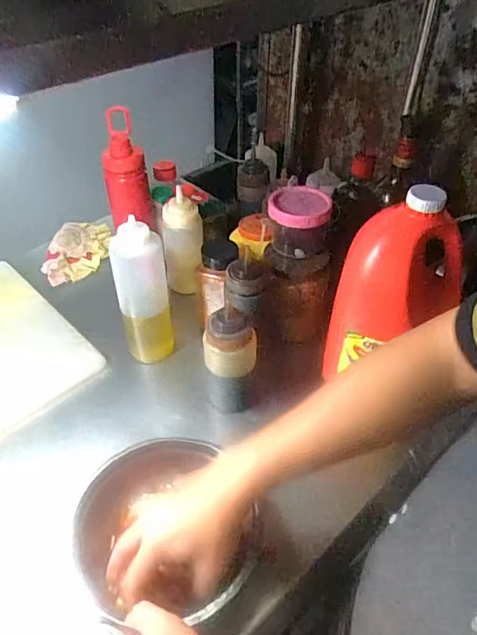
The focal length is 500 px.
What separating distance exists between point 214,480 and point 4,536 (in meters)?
0.279

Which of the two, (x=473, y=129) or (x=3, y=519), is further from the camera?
(x=473, y=129)

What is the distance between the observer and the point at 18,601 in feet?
1.735

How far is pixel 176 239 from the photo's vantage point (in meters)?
0.824

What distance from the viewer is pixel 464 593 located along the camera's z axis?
27.0 cm

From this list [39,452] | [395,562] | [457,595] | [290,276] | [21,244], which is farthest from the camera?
[21,244]

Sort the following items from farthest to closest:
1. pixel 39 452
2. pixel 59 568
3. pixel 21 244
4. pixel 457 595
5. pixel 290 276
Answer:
1. pixel 21 244
2. pixel 290 276
3. pixel 39 452
4. pixel 59 568
5. pixel 457 595

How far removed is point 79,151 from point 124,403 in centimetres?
52.9

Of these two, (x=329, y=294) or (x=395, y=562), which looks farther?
(x=329, y=294)

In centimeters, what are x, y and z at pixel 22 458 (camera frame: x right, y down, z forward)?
(-27.4, 17.8, 62.9)

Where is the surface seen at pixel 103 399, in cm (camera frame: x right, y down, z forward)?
(-19.3, 11.8, 70.9)

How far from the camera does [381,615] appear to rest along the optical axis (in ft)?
1.036

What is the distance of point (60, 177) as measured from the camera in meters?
1.026

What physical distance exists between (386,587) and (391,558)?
0.074 feet

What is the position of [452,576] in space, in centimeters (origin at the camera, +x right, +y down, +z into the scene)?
(12.2, 14.8, 28.3)

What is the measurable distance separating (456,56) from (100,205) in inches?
29.65

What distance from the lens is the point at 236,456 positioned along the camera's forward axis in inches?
18.28

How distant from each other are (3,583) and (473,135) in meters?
0.813

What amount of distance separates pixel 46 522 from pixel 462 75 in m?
0.791

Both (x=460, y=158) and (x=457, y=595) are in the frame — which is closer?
(x=457, y=595)

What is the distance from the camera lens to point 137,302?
68.1 cm

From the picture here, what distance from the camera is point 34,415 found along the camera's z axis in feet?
2.219

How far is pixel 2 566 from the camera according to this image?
54.5 centimetres
